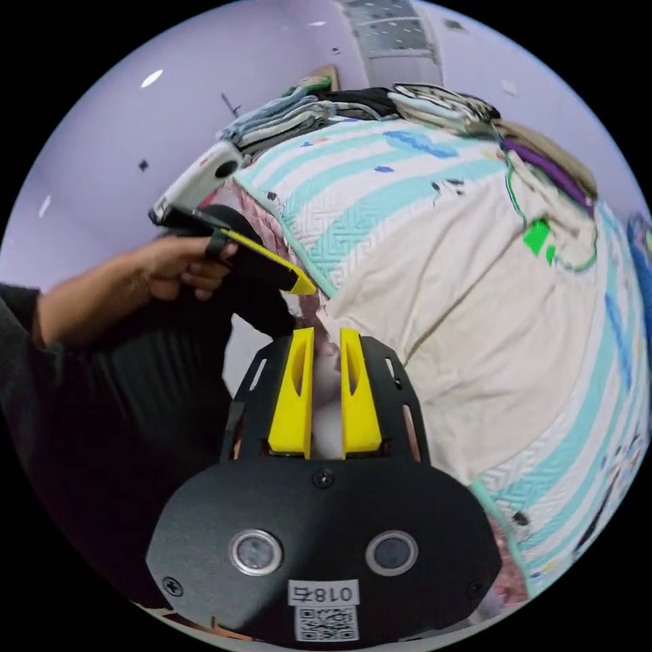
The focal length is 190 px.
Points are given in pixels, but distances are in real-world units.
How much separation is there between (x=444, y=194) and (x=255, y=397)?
34.7 cm

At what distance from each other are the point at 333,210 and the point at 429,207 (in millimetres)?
138

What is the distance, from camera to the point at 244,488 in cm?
4.1

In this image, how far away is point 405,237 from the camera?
195 millimetres

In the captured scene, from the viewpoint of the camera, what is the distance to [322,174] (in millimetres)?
283

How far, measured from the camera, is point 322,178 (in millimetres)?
278

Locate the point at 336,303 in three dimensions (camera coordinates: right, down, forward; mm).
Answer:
(13, -35, 233)

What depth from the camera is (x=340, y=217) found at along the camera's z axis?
24.5cm

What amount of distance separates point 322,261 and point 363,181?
15.6 cm

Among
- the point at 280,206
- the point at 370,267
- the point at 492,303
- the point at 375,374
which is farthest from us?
the point at 280,206

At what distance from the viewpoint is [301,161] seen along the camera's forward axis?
1.059 ft

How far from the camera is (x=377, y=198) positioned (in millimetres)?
229

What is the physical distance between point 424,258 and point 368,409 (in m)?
0.177

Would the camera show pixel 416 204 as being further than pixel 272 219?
No

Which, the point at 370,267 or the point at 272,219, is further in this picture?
the point at 272,219

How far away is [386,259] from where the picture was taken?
0.200 meters

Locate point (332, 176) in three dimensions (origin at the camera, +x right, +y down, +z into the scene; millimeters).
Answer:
(12, -273, 273)

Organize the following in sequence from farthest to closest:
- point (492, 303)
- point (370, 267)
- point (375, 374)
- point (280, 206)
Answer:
point (280, 206) → point (370, 267) → point (492, 303) → point (375, 374)

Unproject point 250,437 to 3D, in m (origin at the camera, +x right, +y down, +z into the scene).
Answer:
(-0.027, 0.038, 0.060)

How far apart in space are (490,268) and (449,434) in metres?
0.178

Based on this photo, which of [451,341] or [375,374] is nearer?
[375,374]

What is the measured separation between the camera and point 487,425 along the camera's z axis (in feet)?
0.428

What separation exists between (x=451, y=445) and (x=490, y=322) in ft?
0.417
